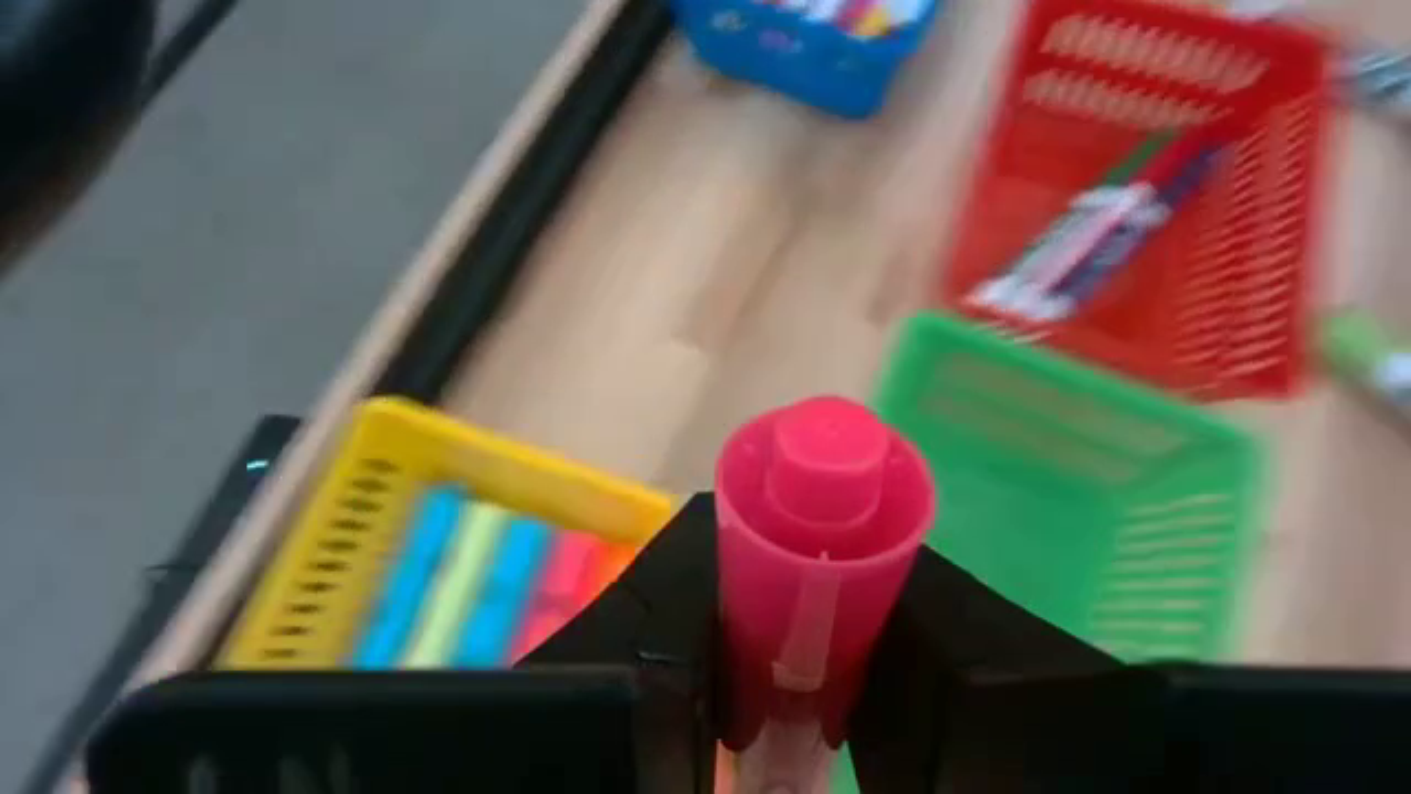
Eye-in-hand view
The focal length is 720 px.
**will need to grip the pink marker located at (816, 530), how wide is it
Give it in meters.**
0.017 m

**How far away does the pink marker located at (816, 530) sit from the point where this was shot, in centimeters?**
6.1 cm

